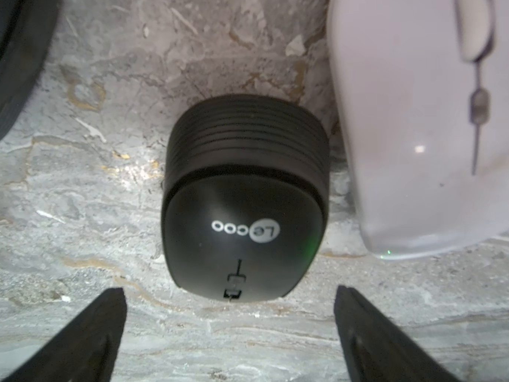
(1) With a dark bar growing down from the image's top, would the white mouse at column 449, row 113 stay uncovered longer than the black mouse at column 244, row 216?
Solution: No
(2) With col = int(2 * x / width), which index would the white mouse at column 449, row 113 get, column 1 or column 0?
Solution: Column 1
(3) Which edge of the image, left or right, is the gripper closer to than the white mouse at column 449, row 113 is?
Solution: Left
